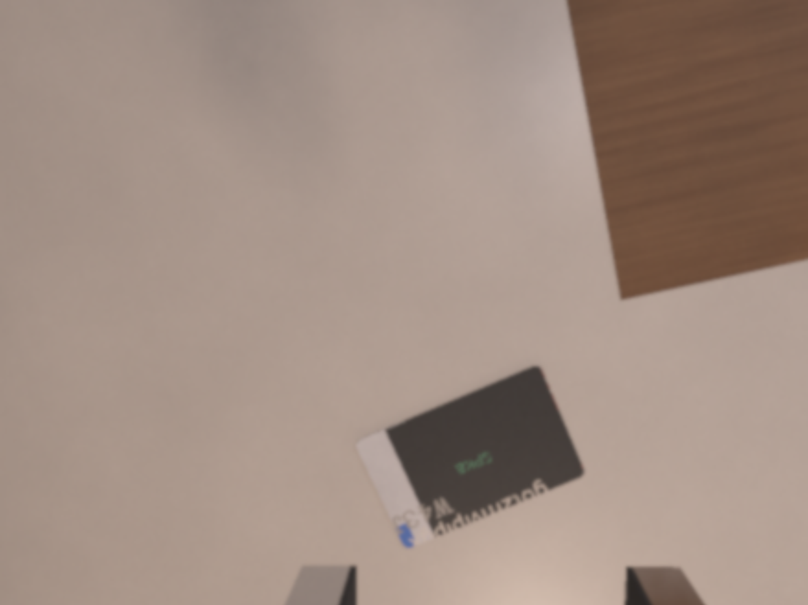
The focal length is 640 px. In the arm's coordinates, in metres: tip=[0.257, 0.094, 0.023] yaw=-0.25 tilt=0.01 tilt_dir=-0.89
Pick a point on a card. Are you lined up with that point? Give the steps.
Card: pixel (472, 456)
Where the gripper would land: (472, 441)
Error right in the image ≈ 0.000 m
Error up in the image ≈ -0.007 m
Image right, in the arm's axes = (cos(yaw), sin(yaw)) = (cos(-0.25), sin(-0.25)) = (0.969, -0.247)
Image up, in the arm's axes = (-sin(yaw), cos(yaw)) = (0.247, 0.969)
Move = error right × image right + error up × image up = 0.000 × (0.969, -0.247) + (-0.007) × (0.247, 0.969) = (-0.002, -0.007) m
New position = tip + move = (0.257, 0.094) + (-0.002, -0.007) = (0.255, 0.087) m
Distance to move = √((-0.002)² + (-0.007)²) = 0.007 m
Lined up (within 0.02 m)? 0.007 < 0.02, so yes
